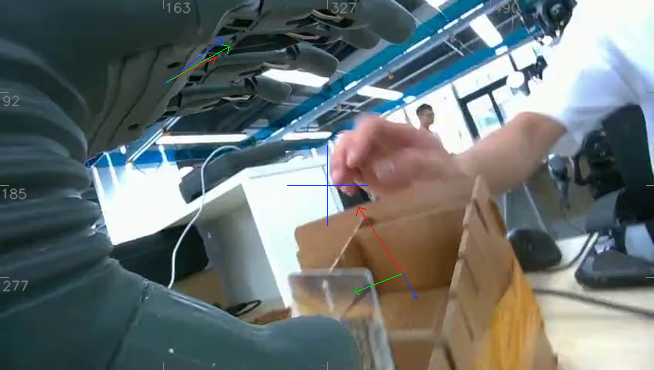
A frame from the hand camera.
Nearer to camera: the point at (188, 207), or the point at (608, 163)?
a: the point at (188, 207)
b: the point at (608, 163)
a
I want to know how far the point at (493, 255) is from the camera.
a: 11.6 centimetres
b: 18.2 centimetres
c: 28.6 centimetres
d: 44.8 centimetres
b
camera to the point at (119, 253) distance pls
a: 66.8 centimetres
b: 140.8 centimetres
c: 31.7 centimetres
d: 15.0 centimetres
a
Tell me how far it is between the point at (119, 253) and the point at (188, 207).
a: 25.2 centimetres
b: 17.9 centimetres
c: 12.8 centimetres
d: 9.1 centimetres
b
